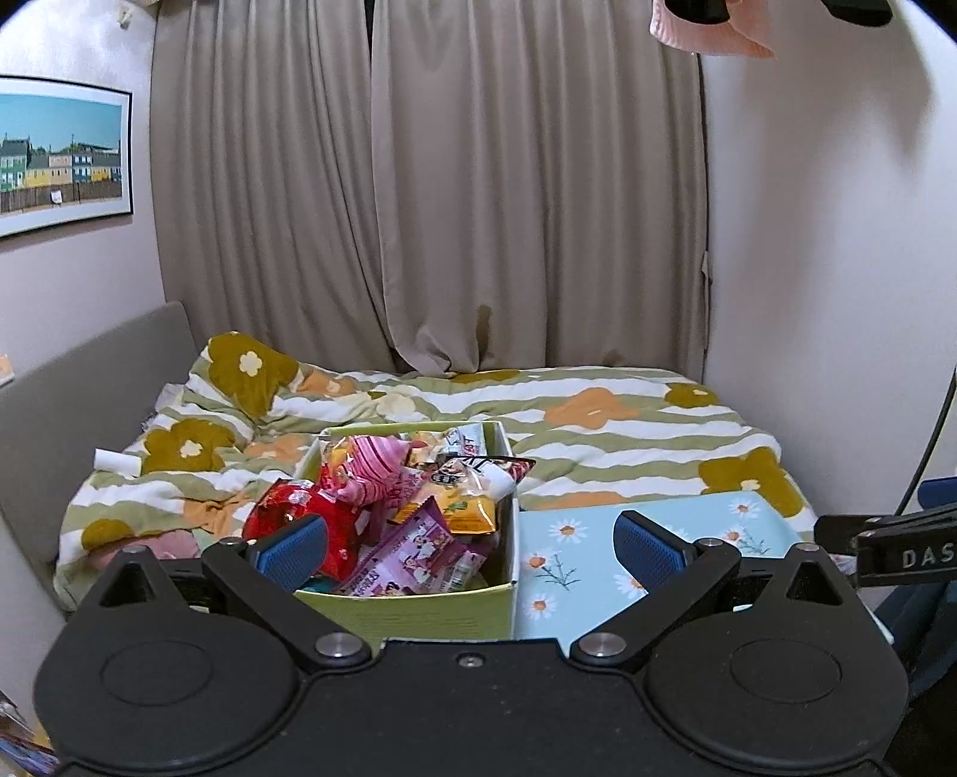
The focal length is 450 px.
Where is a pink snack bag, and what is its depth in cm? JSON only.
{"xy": [413, 557], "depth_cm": 33.9}
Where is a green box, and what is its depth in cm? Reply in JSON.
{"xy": [483, 613], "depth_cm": 33.7}
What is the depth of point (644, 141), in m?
1.300
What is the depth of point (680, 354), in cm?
164.2
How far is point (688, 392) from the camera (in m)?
1.318
